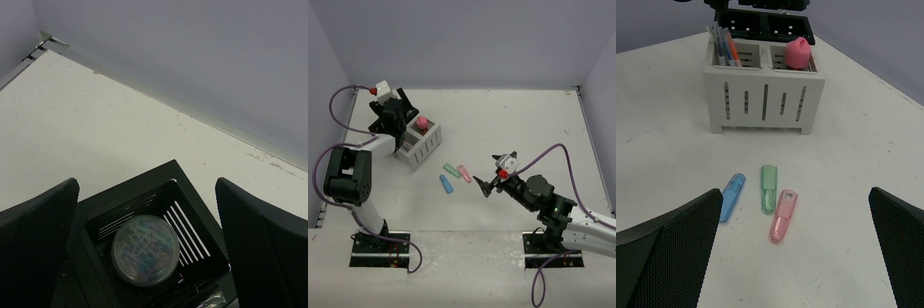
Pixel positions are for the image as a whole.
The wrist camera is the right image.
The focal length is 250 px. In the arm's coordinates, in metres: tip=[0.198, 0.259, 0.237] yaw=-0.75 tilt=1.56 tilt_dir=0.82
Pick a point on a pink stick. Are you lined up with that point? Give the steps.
Pink stick: pixel (783, 215)
Spot straight below the gripper: (771, 281)
Error right in the image ≈ 0.009 m
Error up in the image ≈ 0.088 m
Image right, in the arm's axes = (cos(yaw), sin(yaw)) = (cos(-0.75), sin(-0.75)) = (0.732, -0.682)
Image up, in the arm's axes = (-sin(yaw), cos(yaw)) = (0.682, 0.732)
Move = error right × image right + error up × image up = 0.009 × (0.732, -0.682) + 0.088 × (0.682, 0.732) = (0.067, 0.058) m
New position = tip + move = (0.198, 0.259) + (0.067, 0.058) = (0.265, 0.317) m
Length of the move = √(0.067² + 0.058²) = 0.089 m
Lined up (within 0.02 m)? 0.089 ≥ 0.02, so no
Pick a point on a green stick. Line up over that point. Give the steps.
Green stick: pixel (768, 187)
Spot straight below the gripper: (771, 281)
Error right in the image ≈ -0.015 m
Error up in the image ≈ 0.134 m
Image right, in the arm's axes = (cos(yaw), sin(yaw)) = (cos(-0.75), sin(-0.75)) = (0.732, -0.682)
Image up, in the arm's axes = (-sin(yaw), cos(yaw)) = (0.682, 0.732)
Move = error right × image right + error up × image up = -0.015 × (0.732, -0.682) + 0.134 × (0.682, 0.732) = (0.080, 0.108) m
New position = tip + move = (0.198, 0.259) + (0.080, 0.108) = (0.278, 0.367) m
Length of the move = √(0.080² + 0.108²) = 0.134 m
Lined up before the move (within 0.02 m)? 0.134 ≥ 0.02, so no
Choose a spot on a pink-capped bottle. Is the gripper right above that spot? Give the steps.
Pink-capped bottle: pixel (798, 52)
Spot straight below the gripper: (771, 281)
Error right in the image ≈ 0.012 m
Error up in the image ≈ 0.305 m
Image right, in the arm's axes = (cos(yaw), sin(yaw)) = (cos(-0.75), sin(-0.75)) = (0.732, -0.682)
Image up, in the arm's axes = (-sin(yaw), cos(yaw)) = (0.682, 0.732)
Move = error right × image right + error up × image up = 0.012 × (0.732, -0.682) + 0.305 × (0.682, 0.732) = (0.217, 0.215) m
New position = tip + move = (0.198, 0.259) + (0.217, 0.215) = (0.415, 0.474) m
Length of the move = √(0.217² + 0.215²) = 0.305 m
Lined up (within 0.02 m)? 0.305 ≥ 0.02, so no
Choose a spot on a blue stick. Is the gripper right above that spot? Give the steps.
Blue stick: pixel (733, 197)
Spot straight below the gripper: (771, 281)
Error right in the image ≈ -0.066 m
Error up in the image ≈ 0.111 m
Image right, in the arm's axes = (cos(yaw), sin(yaw)) = (cos(-0.75), sin(-0.75)) = (0.732, -0.682)
Image up, in the arm's axes = (-sin(yaw), cos(yaw)) = (0.682, 0.732)
Move = error right × image right + error up × image up = -0.066 × (0.732, -0.682) + 0.111 × (0.682, 0.732) = (0.027, 0.126) m
New position = tip + move = (0.198, 0.259) + (0.027, 0.126) = (0.225, 0.385) m
Length of the move = √(0.027² + 0.126²) = 0.129 m
Lined up (within 0.02 m)? 0.129 ≥ 0.02, so no
